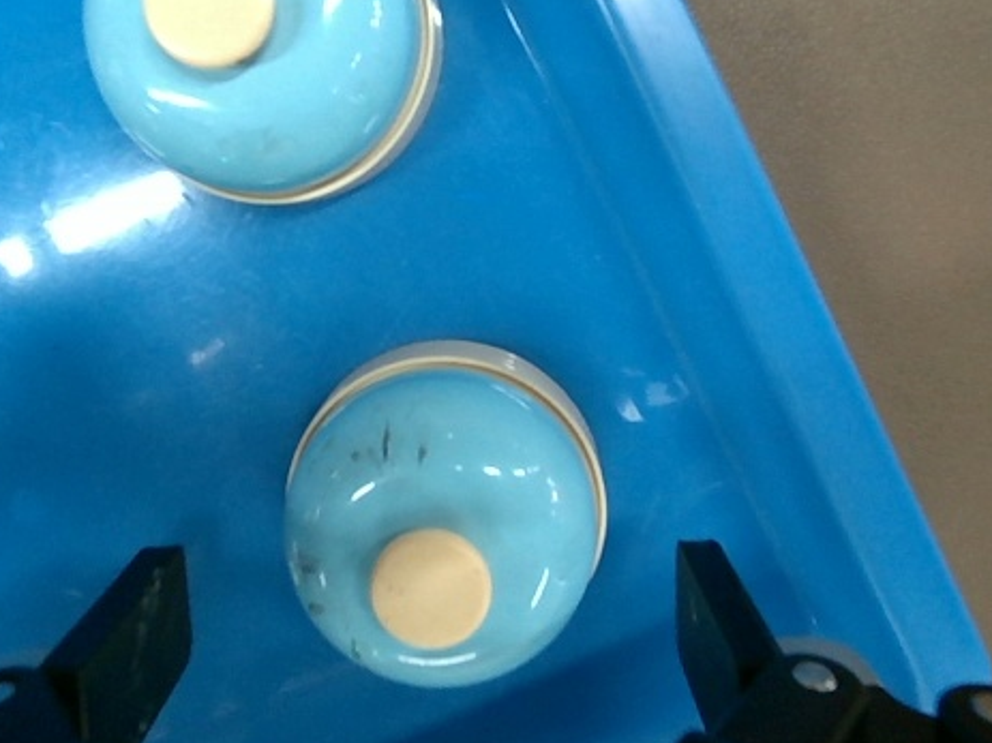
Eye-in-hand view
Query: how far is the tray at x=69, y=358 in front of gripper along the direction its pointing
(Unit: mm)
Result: Projected onto the approach axis, the distance from the fingertips to the tray at x=69, y=358 comes to 17mm.
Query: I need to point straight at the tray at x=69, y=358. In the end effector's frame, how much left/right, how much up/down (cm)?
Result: Aligning the claw with the tray at x=69, y=358 in gripper coordinates takes 7.8cm left and 3.6cm up.
